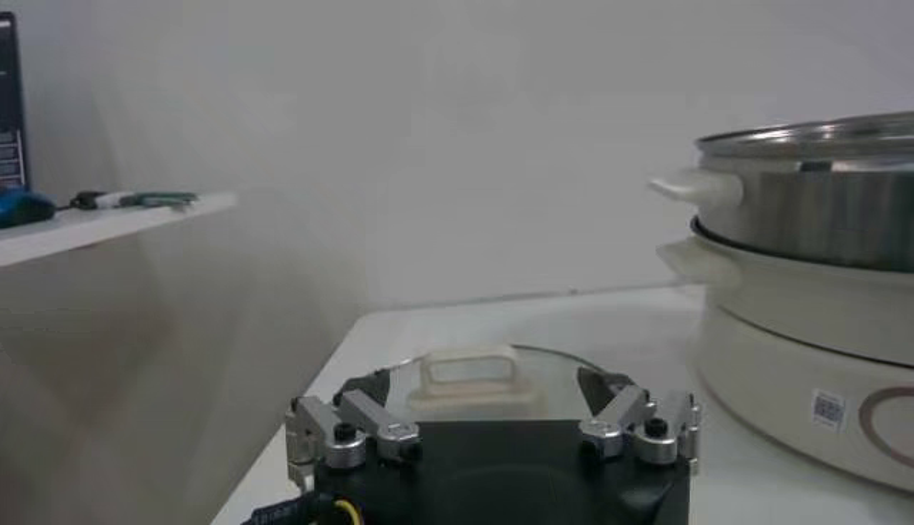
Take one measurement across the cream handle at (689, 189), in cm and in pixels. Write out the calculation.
Actual span ≈ 6.4 cm
Endpoints: (653, 189), (743, 189)
Span in the image = 743 - 653 = 90 px
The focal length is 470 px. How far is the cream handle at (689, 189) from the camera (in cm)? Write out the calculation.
Depth = focal length · actual span / span in the image = 470 · 6.4 / 90 = 33.4 cm
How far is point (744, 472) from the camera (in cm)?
32.2
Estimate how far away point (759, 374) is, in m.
0.34
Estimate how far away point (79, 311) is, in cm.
76.4
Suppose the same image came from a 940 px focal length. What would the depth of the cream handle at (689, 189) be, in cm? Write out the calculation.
Depth = focal length · actual span / span in the image = 940 · 6.4 / 90 = 66.8 cm
